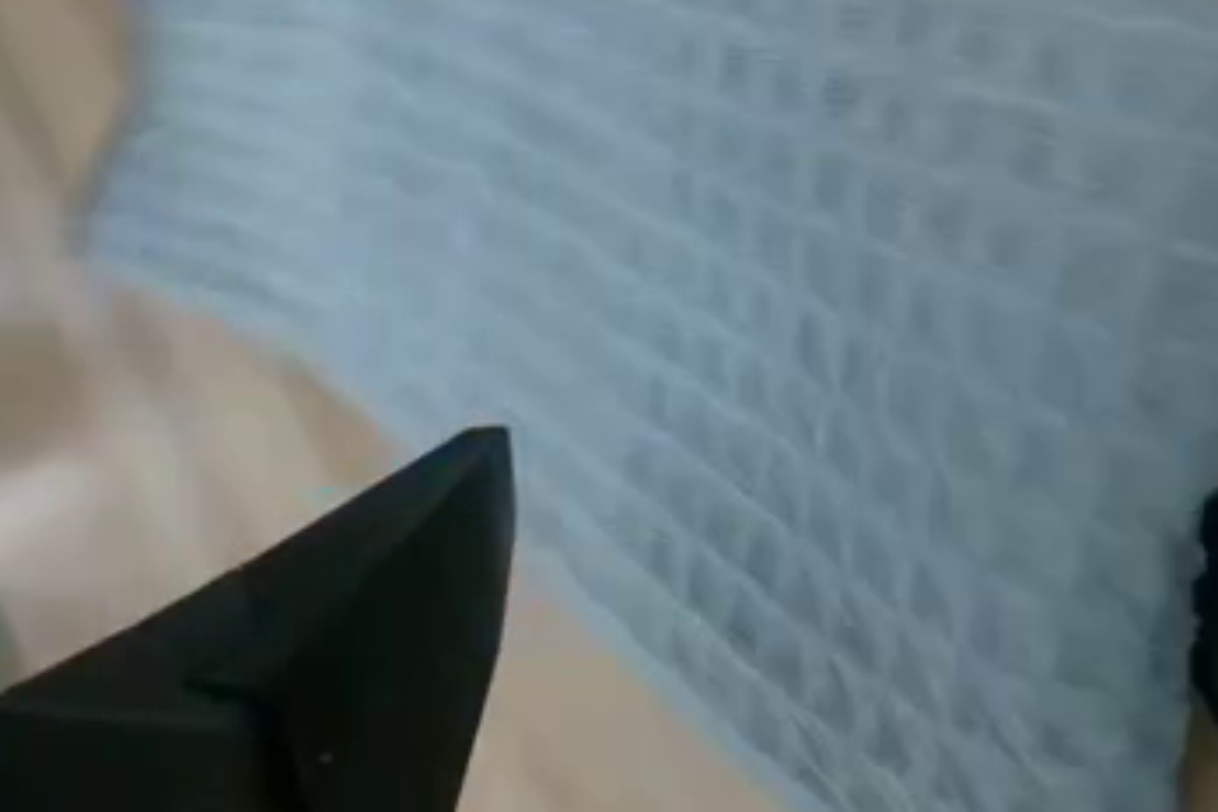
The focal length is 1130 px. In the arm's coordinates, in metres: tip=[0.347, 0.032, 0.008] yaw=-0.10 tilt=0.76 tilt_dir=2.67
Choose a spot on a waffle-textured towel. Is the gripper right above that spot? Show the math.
Waffle-textured towel: at (747, 138)
Going straight down, the gripper lands at: (872, 463)
Error right in the picture ≈ -0.015 m
Error up in the picture ≈ 0.033 m
Picture right, in the arm's axes = (cos(yaw), sin(yaw)) = (cos(-0.10), sin(-0.10)) = (0.995, -0.100)
Picture up, in the arm's axes = (-sin(yaw), cos(yaw)) = (0.100, 0.995)
Move = error right × picture right + error up × picture up = -0.015 × (0.995, -0.100) + 0.033 × (0.100, 0.995) = (-0.012, 0.034) m
Goal = tip + move = (0.347, 0.032) + (-0.012, 0.034) = (0.335, 0.066) m
Length of the move = √((-0.012)² + 0.034²) = 0.036 m
Lined up (within 0.02 m)? 0.036 ≥ 0.02, so no
